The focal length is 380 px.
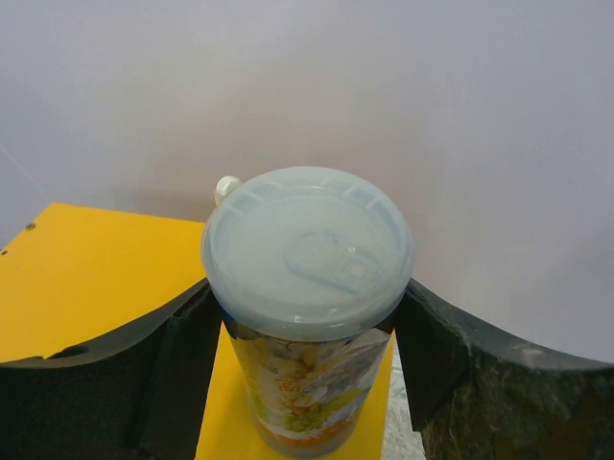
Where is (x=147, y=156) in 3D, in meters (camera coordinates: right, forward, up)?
(-0.179, 0.410, 0.085)

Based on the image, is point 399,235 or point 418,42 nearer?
point 399,235

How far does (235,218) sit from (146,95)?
297mm

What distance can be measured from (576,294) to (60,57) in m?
0.584

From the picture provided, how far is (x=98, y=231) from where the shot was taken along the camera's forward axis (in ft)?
1.105

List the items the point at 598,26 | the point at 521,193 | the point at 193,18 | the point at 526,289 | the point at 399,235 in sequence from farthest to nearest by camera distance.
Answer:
1. the point at 526,289
2. the point at 521,193
3. the point at 193,18
4. the point at 598,26
5. the point at 399,235

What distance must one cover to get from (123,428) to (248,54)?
0.973ft

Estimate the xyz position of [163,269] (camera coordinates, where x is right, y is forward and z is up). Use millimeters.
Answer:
(-118, 301, -29)

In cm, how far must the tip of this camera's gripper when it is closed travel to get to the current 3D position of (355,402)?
5.2

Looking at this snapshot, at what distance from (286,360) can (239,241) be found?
3.8cm

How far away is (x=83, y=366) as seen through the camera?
0.060 meters

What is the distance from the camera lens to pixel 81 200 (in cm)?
49.7

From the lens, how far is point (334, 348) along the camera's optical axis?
4.11 inches

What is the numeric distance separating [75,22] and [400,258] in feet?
1.188

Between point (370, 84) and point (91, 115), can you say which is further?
point (91, 115)

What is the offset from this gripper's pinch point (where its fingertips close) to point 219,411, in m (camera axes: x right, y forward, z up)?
(-0.054, 0.074, -0.087)

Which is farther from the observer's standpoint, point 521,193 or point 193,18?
point 521,193

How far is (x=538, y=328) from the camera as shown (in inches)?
18.80

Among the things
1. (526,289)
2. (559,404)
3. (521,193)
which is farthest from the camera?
(526,289)

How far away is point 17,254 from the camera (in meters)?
0.323

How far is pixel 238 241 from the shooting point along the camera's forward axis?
0.366 ft

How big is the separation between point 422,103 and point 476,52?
51mm

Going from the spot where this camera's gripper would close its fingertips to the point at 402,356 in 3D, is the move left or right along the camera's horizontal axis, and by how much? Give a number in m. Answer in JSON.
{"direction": "right", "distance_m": 0.032}

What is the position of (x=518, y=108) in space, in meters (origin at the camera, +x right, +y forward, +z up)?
(0.160, 0.286, 0.097)

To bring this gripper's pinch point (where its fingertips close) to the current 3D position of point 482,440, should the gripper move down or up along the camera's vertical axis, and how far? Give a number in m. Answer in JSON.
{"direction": "down", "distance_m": 0.021}

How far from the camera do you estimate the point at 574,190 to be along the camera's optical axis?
326 millimetres

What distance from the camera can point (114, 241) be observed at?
328 mm
